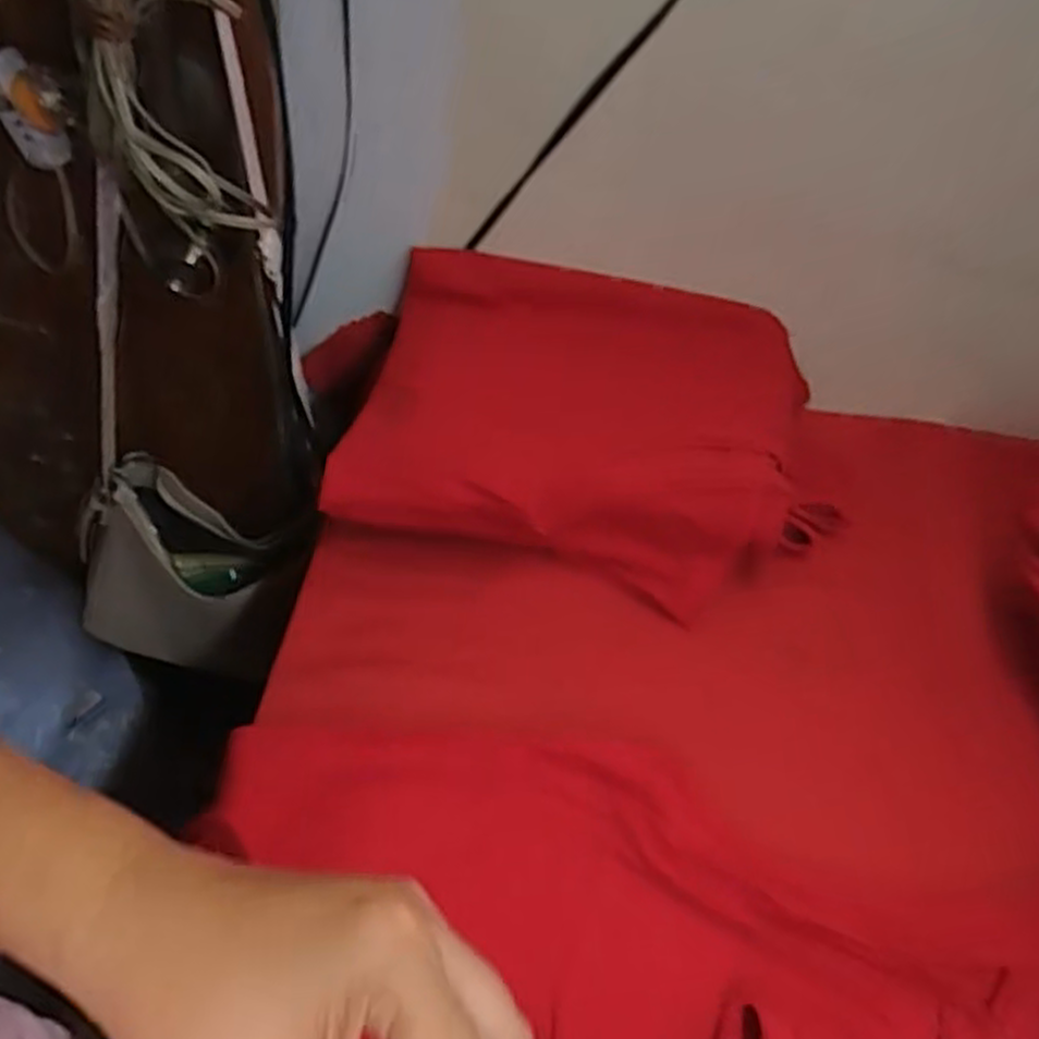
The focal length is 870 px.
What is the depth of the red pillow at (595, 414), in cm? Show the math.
Endpoints: (371, 390), (805, 517)
True size ≈ 37.8 cm
Size in the image = √((805 − 371)² + (517 − 390)²) = 452 px
Distance from the camera = focal length × true size ÷ size in the image = 870 × 37.8 ÷ 452 = 72.8 cm
